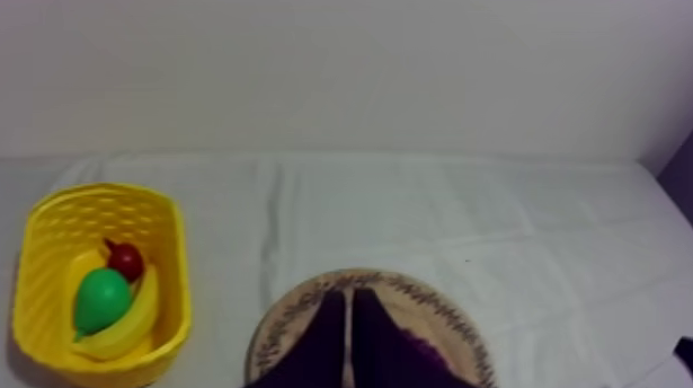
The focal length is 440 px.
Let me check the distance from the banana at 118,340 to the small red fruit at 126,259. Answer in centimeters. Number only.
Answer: 10.9
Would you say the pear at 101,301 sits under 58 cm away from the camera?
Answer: Yes.
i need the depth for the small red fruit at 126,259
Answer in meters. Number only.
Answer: 0.498
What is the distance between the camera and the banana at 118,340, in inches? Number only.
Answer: 17.0
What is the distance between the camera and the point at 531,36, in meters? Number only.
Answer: 0.731
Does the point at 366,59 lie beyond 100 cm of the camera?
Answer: No.
